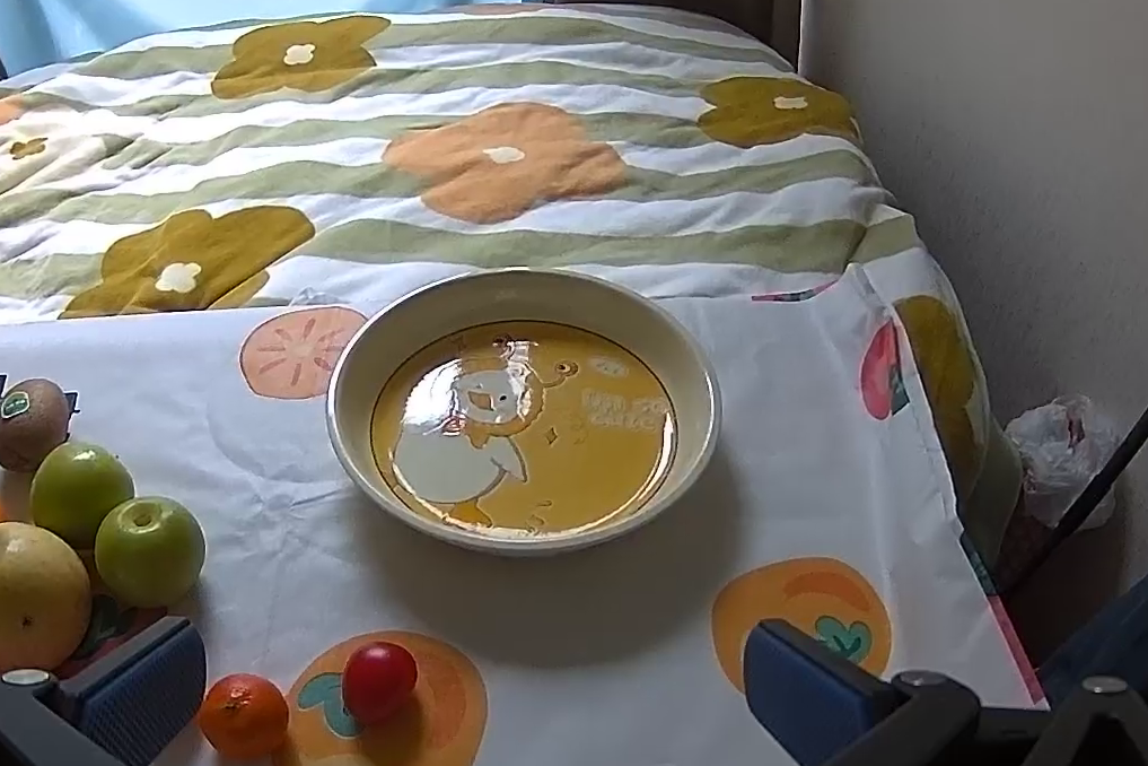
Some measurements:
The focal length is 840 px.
Question: Which side of the tomato located at (378, 672) is the inner side, facing the green apple located at (152, 545), in the image, left or right?
Answer: left

Question: As a shutter curtain closes across the frame starting from the right, which is hidden last, the green apple located at (152, 545) or the tomato located at (378, 672)?
Answer: the green apple

